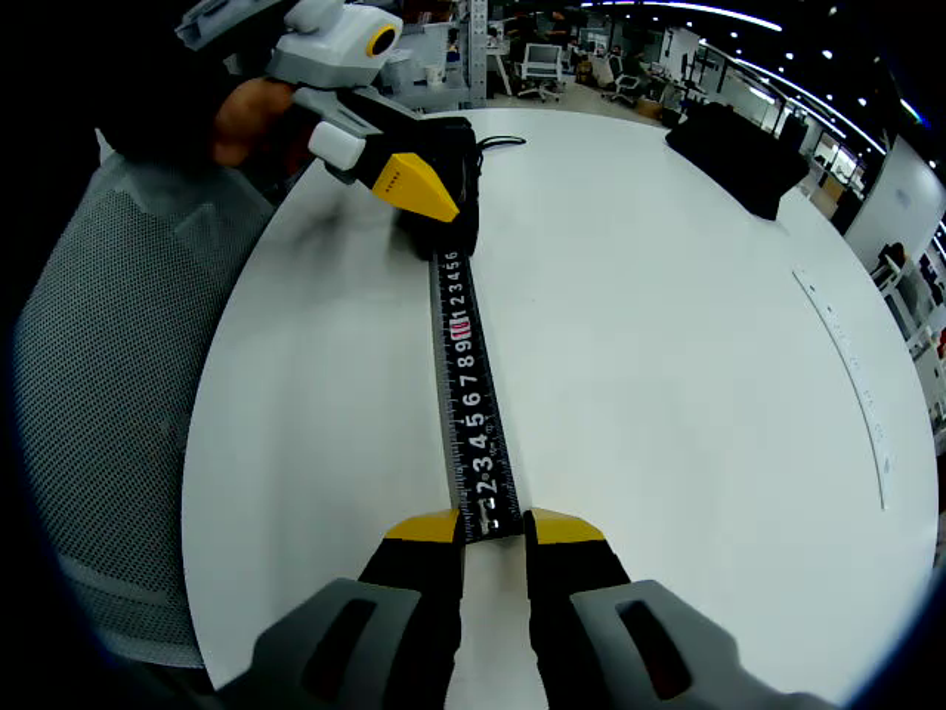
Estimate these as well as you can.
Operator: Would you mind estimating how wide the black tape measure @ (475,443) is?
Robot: Maybe 24 millimetres.
